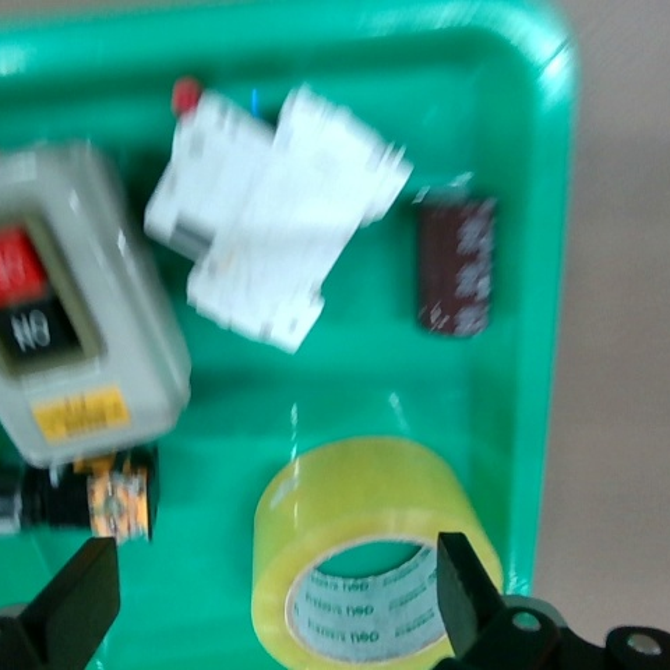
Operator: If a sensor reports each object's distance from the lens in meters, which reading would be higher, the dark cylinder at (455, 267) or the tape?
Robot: The tape
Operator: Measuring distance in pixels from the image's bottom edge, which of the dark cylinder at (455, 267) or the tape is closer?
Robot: The tape
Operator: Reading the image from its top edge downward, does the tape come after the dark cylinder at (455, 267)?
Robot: Yes
